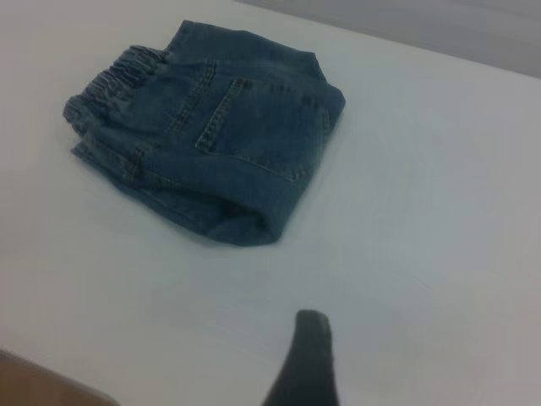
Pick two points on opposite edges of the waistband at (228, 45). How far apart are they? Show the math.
Real size ≈ 19.4 cm
Endpoints: (174, 37), (316, 60)
Apparent size = √((316 - 174)² + (60 - 37)²) = 144 px
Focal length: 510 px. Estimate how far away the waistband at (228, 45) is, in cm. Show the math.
Depth = focal length × real size / apparent size = 510 × 19.4 / 144 = 68.7 cm
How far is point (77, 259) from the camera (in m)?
0.508
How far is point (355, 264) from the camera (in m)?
0.511
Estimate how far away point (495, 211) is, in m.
0.553
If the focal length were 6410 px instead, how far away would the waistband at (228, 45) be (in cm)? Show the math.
Depth = focal length × real size / apparent size = 6410 × 19.4 / 144 = 863.6 cm
